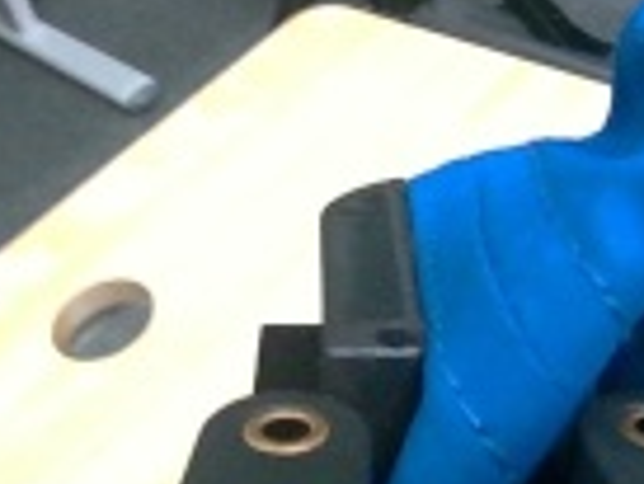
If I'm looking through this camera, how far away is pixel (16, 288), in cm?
Approximately 50.3 cm
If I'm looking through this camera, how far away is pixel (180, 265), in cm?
Approximately 48.9 cm
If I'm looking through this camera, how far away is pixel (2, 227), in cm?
Approximately 150.7 cm
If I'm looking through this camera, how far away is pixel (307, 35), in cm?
Approximately 60.8 cm
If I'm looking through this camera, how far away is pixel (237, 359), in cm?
Approximately 44.1 cm
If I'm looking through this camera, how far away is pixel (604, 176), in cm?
Approximately 7.5 cm
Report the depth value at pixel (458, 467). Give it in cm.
Approximately 7.6 cm
